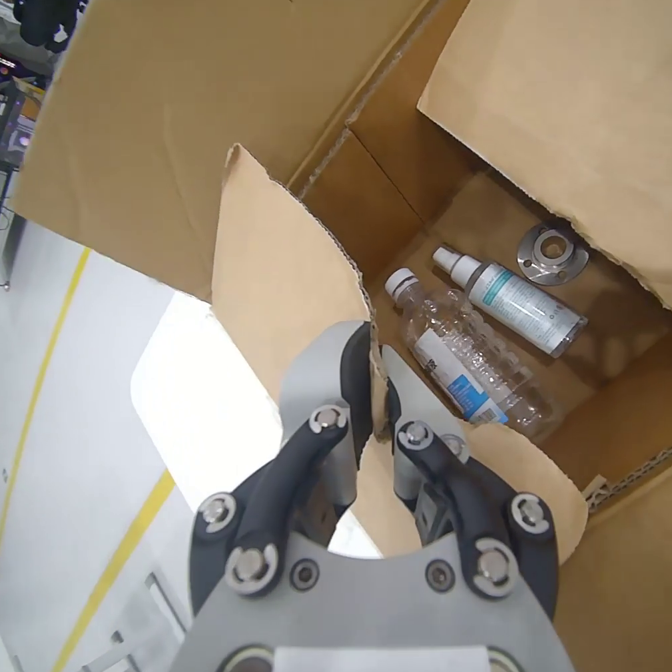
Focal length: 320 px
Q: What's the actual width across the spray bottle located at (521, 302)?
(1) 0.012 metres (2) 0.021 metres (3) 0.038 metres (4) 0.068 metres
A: (3)
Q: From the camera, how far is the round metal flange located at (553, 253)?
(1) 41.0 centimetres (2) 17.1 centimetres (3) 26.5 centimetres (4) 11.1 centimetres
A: (3)
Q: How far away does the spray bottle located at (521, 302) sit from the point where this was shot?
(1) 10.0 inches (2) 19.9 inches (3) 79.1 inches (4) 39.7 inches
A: (1)
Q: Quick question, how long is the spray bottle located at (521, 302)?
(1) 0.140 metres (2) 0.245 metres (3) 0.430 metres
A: (1)
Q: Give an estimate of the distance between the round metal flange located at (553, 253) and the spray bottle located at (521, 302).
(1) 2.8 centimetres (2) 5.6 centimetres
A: (2)
